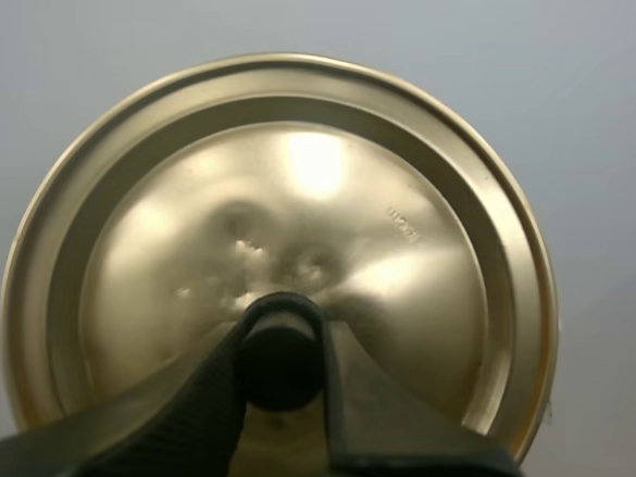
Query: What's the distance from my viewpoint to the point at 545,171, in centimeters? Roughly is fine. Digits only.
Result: 37
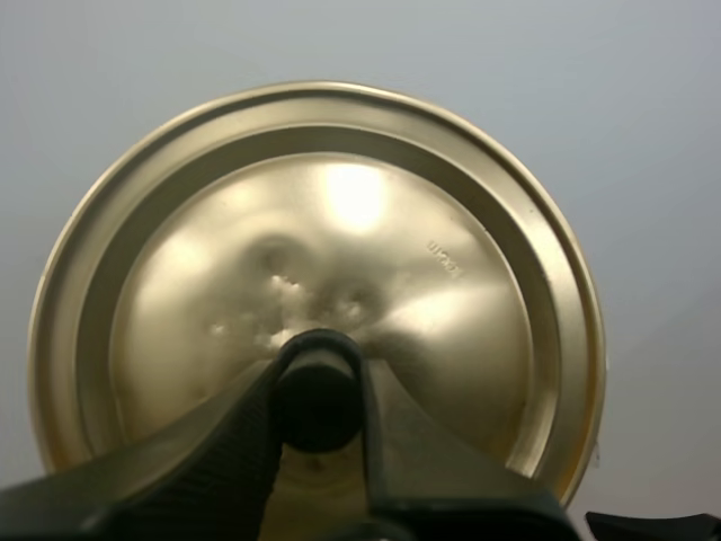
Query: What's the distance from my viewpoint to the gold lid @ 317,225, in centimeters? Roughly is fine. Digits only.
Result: 16
